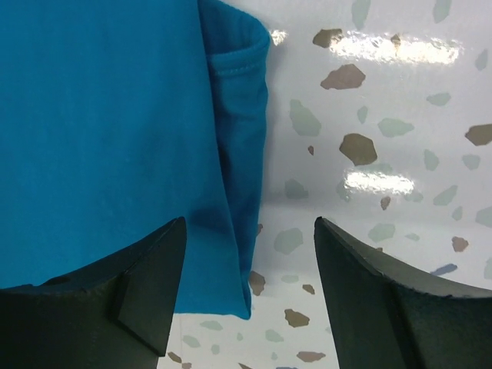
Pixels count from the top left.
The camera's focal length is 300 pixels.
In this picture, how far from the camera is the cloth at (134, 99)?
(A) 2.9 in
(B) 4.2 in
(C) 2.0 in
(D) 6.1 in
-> (D)
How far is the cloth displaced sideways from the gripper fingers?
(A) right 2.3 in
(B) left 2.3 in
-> (B)
